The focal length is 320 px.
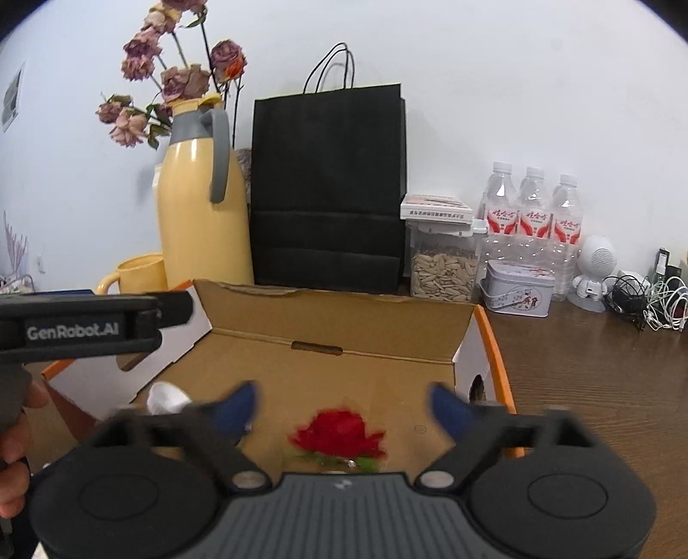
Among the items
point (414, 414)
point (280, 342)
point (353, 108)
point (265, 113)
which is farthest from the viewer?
point (265, 113)

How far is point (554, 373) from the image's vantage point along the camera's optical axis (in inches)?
11.72

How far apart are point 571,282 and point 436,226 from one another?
0.30 metres

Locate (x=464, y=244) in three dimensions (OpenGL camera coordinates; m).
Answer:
(0.169, 0.094, -0.422)

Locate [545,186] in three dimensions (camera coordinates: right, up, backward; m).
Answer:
(0.348, 0.216, -0.445)

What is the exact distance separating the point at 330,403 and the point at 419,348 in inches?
4.34

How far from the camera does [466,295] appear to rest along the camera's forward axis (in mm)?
449

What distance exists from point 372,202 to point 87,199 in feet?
3.15

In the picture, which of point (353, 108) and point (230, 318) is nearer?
point (230, 318)

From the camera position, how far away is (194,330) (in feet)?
1.14

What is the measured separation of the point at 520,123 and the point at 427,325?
426mm

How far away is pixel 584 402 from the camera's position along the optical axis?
24.6 cm

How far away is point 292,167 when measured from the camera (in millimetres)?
468

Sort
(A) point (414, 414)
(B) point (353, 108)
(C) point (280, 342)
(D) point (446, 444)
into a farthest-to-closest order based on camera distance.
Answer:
1. (B) point (353, 108)
2. (C) point (280, 342)
3. (A) point (414, 414)
4. (D) point (446, 444)

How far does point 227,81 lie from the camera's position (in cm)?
32.4

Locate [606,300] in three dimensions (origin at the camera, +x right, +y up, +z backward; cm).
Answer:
(49.7, 2.0, -45.5)

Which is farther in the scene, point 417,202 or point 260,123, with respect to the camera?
point 260,123

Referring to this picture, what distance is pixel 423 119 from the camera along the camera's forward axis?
47.4 centimetres

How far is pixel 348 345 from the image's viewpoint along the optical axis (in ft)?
1.12

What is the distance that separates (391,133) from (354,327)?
0.28 metres

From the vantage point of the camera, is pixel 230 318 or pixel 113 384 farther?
pixel 230 318

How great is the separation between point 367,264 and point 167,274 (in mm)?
309

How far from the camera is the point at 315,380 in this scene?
0.30 m
